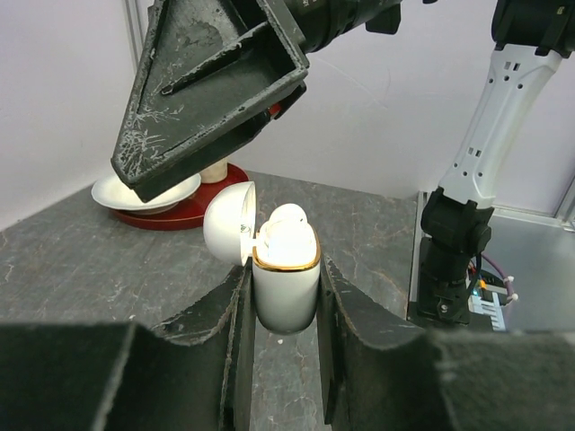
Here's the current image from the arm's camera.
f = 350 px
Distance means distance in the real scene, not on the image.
need distance pixel (456, 95) to pixel (10, 259)
A rough figure will do.
about 86cm

need distance pixel (129, 57) to pixel (315, 343)
A rough figure will do.
about 82cm

need distance pixel (230, 331) to pixel (257, 192)
A rough figure will do.
about 72cm

Pixel (315, 343) is how far from the camera? A rough figure will do.
about 45cm

